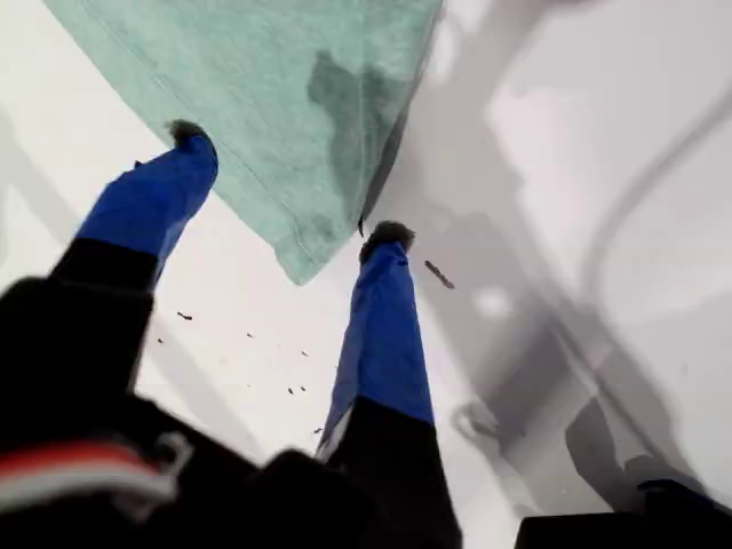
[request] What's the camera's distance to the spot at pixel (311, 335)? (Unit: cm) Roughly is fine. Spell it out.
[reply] twenty-seven centimetres
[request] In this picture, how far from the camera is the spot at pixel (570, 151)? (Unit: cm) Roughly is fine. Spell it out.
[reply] eighteen centimetres
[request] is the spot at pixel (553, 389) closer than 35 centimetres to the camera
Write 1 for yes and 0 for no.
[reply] 1
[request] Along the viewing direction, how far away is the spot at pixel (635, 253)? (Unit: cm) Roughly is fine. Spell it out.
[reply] eighteen centimetres
